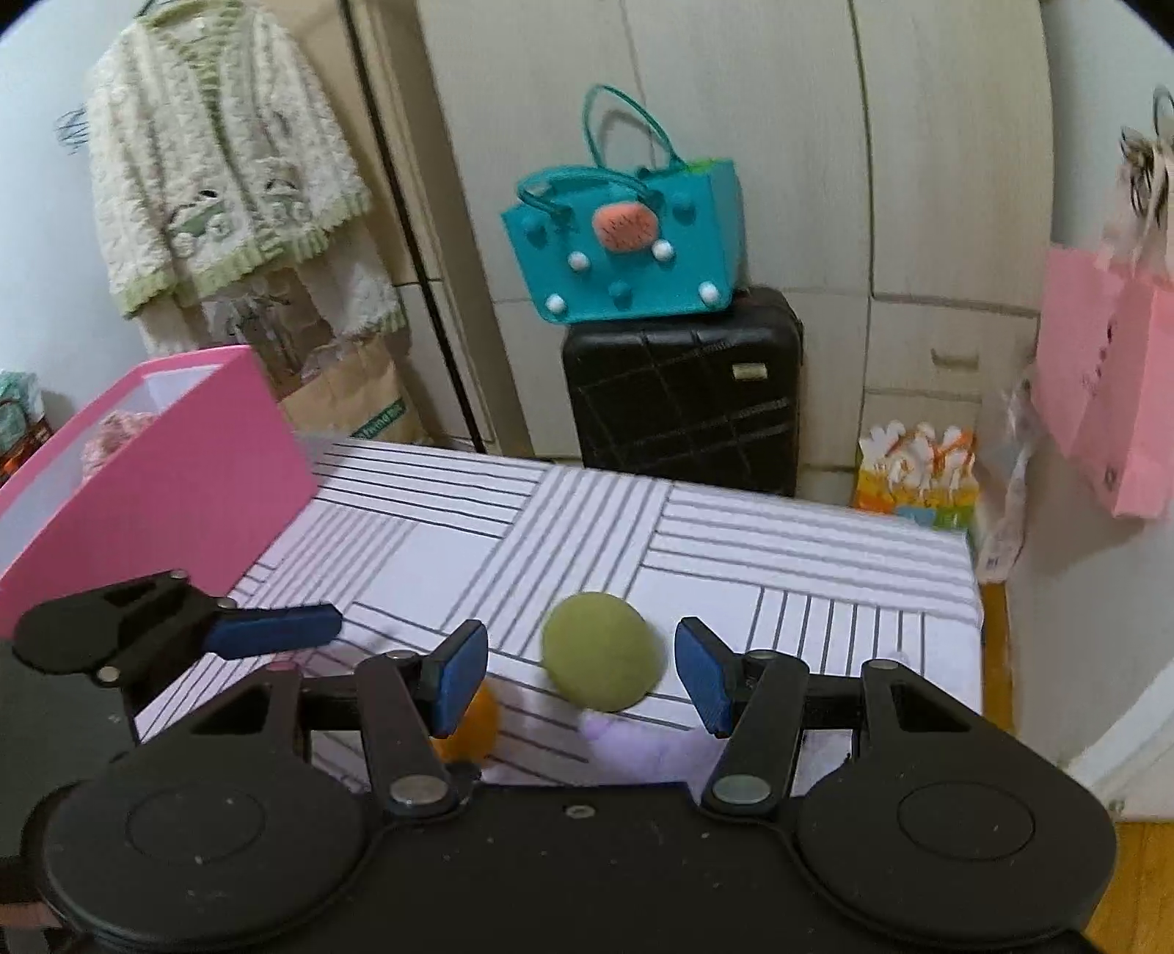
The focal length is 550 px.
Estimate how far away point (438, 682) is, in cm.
10.4
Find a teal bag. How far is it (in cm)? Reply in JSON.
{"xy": [605, 243], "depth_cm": 64.2}
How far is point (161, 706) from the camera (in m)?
0.205
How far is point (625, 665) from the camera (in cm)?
16.9
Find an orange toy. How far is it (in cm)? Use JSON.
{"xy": [475, 737], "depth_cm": 16.2}
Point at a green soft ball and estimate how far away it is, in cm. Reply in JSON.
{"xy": [601, 654], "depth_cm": 16.6}
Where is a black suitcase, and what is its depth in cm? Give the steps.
Location: (695, 398)
Edges: (567, 381), (797, 392)
Size in pixels = √((797 − 567)² + (392 − 381)²) = 230 px
Real size ≈ 33.1 cm
Distance from the camera = focal length × real size ÷ size in pixels = 550 × 33.1 ÷ 230 = 79.2 cm
